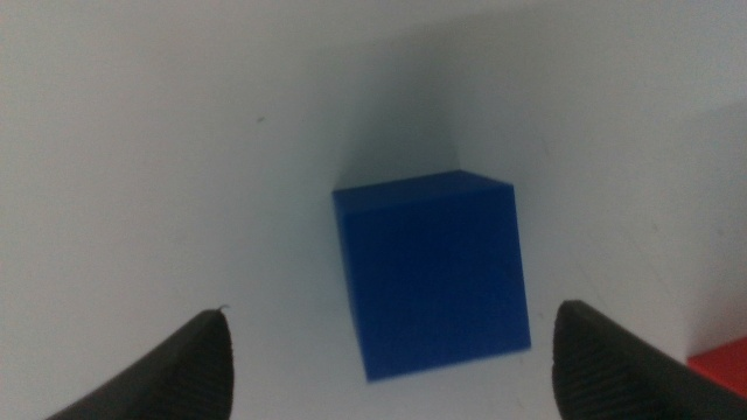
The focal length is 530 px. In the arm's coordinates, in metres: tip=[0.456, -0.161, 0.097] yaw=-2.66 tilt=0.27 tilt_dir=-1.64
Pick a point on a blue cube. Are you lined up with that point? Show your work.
Blue cube: at (432, 274)
Going straight down, the gripper lands at: (376, 299)
Gap right in the picture ~ 0.015 m
Gap up in the picture ~ 0.006 m
Picture right, in the arm's axes = (cos(yaw), sin(yaw)) = (cos(-2.66), sin(-2.66)) = (-0.886, -0.463)
Picture up, in the arm's axes = (-sin(yaw), cos(yaw)) = (0.463, -0.886)
Move = gap right * picture right + gap up * picture up = 0.015 * (-0.886, -0.463) + 0.006 * (0.463, -0.886) = (-0.011, -0.012) m
Goal = tip + move = (0.456, -0.161) + (-0.011, -0.012) = (0.445, -0.173) m
Distance to move = sqrt((-0.011)**2 + (-0.012)**2) = 0.016 m
Lined up (within 0.02 m)? 0.016 < 0.02, so yes
